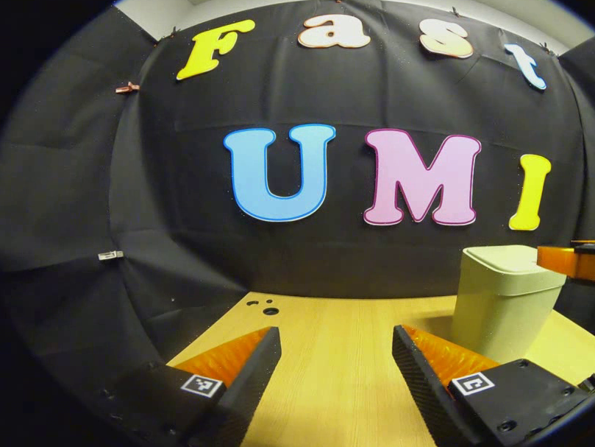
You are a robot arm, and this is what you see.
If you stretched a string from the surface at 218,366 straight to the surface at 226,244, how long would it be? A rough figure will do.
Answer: Roughly 71 cm.
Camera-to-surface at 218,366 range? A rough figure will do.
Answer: Roughly 9 cm.
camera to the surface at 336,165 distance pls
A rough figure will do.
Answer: Roughly 65 cm.
